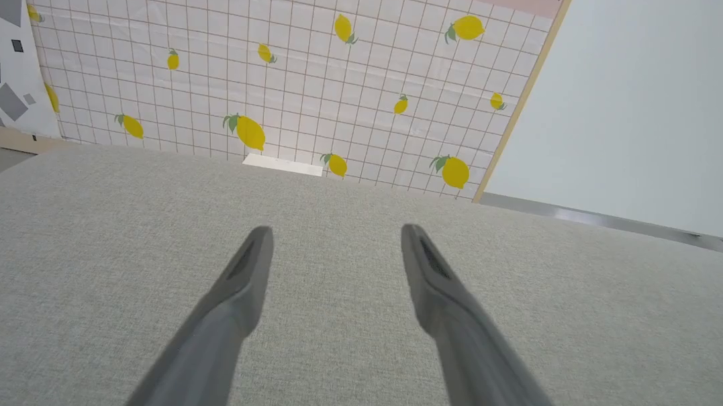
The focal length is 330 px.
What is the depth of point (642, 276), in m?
0.346
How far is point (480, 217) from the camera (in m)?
0.409
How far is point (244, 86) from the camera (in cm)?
86.1
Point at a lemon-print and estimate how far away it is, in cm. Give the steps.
Pixel: (240, 123)
Edges: (228, 115), (263, 144)
Size in the image = √((263 − 228)² + (144 − 115)²) = 45 px
Actual size ≈ 12.3 cm
Depth = focal length × actual size ÷ size in the image = 330 × 12.3 ÷ 45 = 90.2 cm
